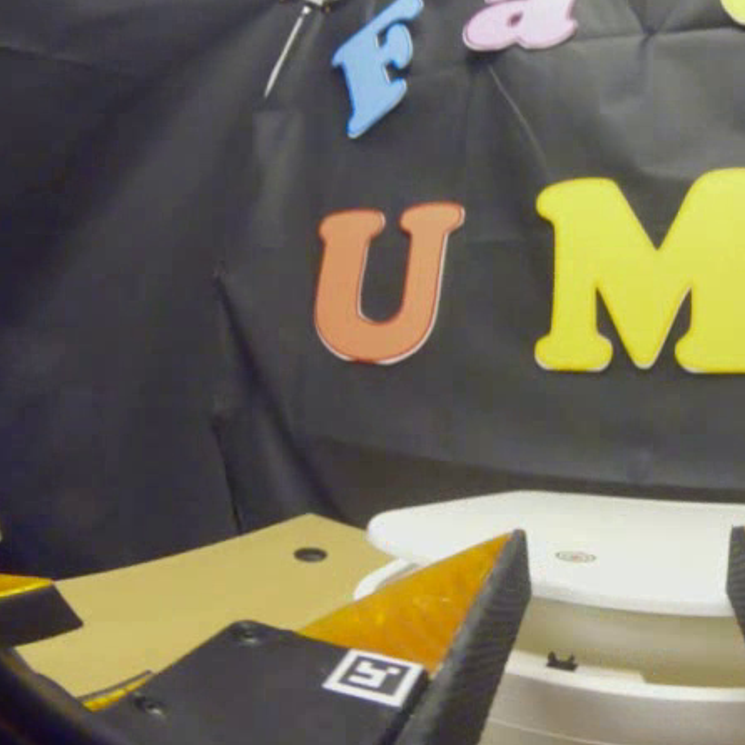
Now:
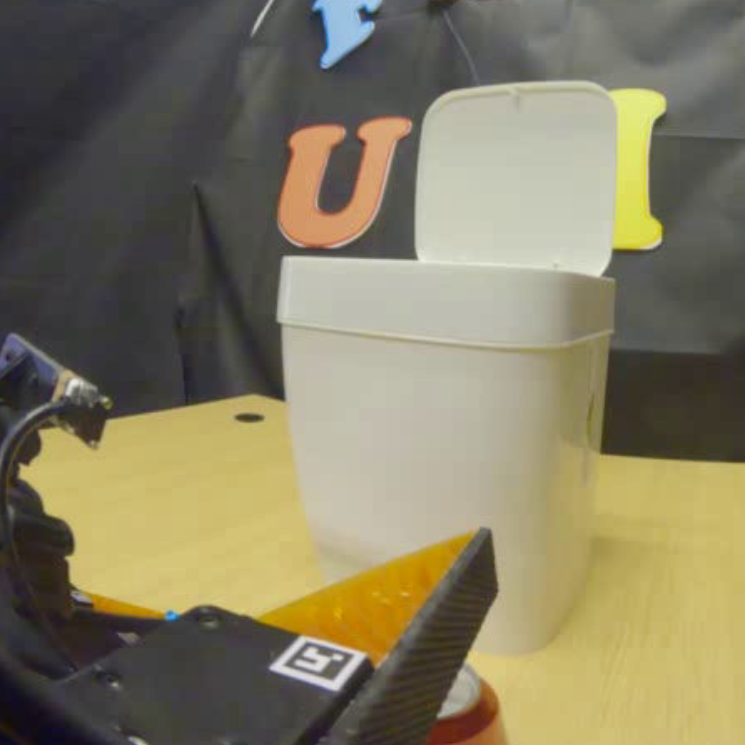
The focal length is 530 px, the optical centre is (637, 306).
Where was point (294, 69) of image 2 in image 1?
[318, 138]
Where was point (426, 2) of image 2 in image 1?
[466, 55]
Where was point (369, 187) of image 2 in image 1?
[422, 290]
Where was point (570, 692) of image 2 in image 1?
out of view
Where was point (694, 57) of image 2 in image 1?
out of view
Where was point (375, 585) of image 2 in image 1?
on the gripper
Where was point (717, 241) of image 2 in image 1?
out of view
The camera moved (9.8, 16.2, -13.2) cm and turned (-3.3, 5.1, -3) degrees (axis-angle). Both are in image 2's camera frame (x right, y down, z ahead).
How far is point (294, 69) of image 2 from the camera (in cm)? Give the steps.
In image 1: (318, 138)
Lens distortion: too large to triangulate
Depth ≈ 94.1 cm
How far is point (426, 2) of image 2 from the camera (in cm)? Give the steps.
In image 1: (466, 55)
Lens distortion: too large to triangulate
Depth ≈ 91.9 cm
